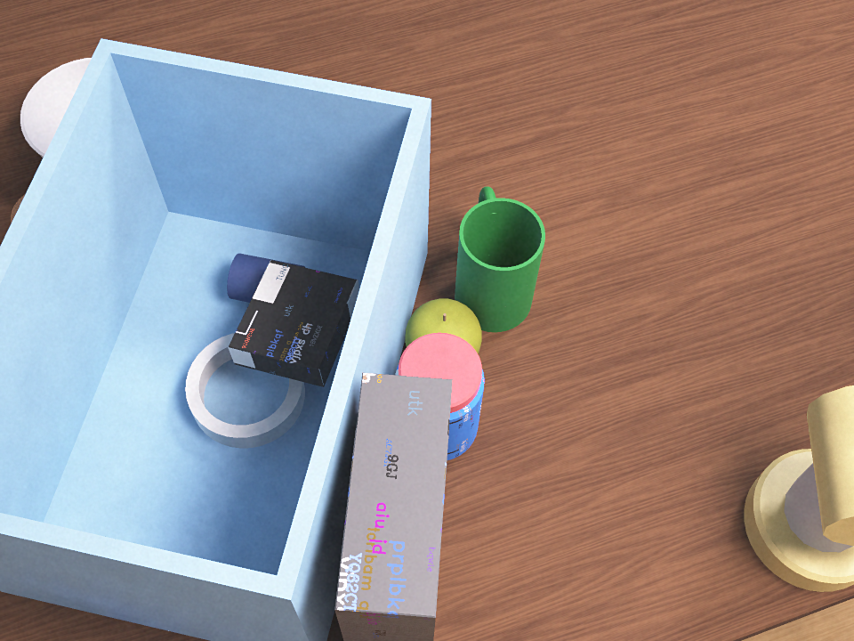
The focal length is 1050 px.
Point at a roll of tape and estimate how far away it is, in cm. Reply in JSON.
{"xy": [236, 432], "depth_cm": 86.4}
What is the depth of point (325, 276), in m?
0.877
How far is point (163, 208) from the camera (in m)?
0.977
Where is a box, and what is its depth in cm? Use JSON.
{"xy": [395, 510], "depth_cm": 63.7}
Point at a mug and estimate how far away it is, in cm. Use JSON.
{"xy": [498, 246], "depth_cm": 93.8}
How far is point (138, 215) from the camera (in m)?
0.921
